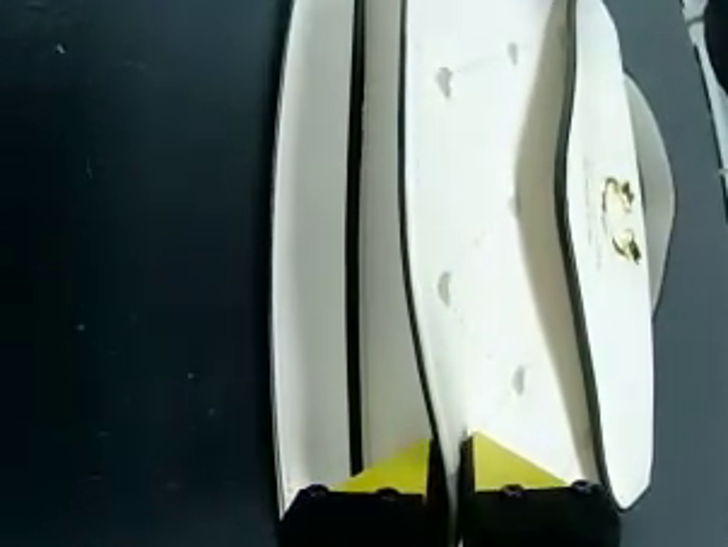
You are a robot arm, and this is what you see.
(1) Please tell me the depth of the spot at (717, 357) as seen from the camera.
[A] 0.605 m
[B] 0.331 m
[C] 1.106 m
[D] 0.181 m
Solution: B
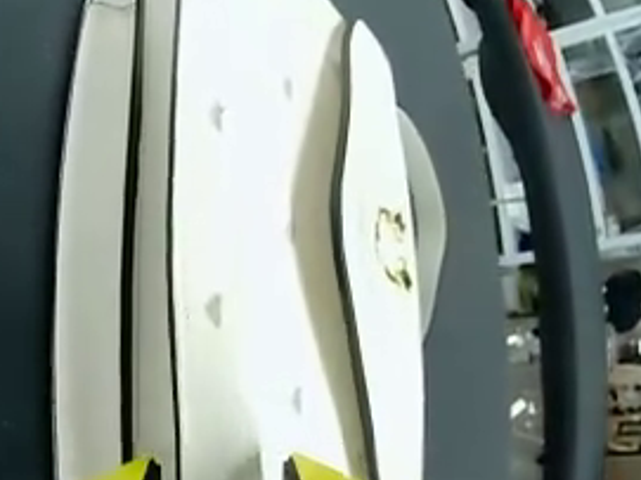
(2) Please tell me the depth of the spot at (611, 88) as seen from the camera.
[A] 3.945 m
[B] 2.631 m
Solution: B
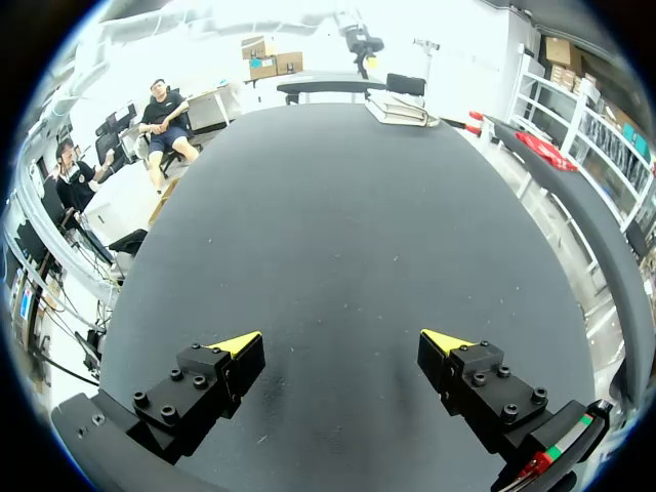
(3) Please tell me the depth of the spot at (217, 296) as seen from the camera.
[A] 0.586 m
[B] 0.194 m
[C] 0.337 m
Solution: B
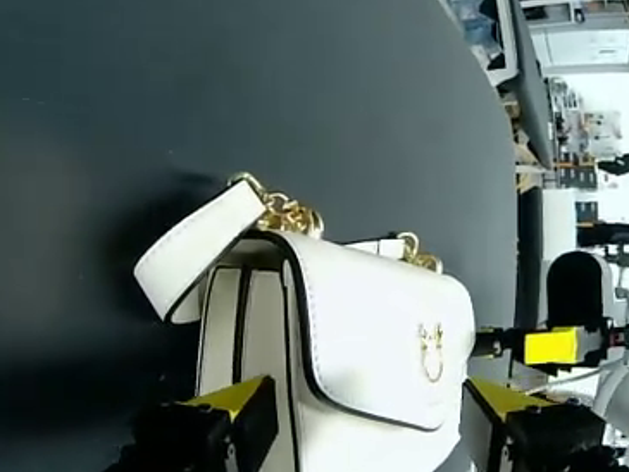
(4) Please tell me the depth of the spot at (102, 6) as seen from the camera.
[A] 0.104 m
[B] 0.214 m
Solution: A
